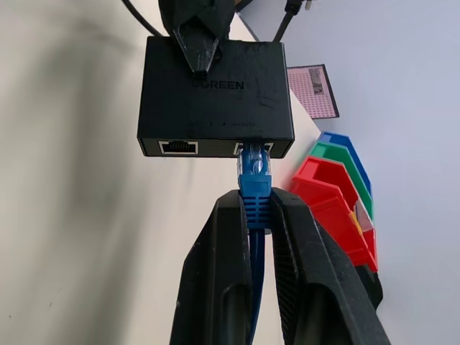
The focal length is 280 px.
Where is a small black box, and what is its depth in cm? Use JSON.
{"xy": [192, 116], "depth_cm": 11.0}
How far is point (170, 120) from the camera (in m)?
0.109
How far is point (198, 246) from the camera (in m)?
0.071
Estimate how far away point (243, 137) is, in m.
0.108
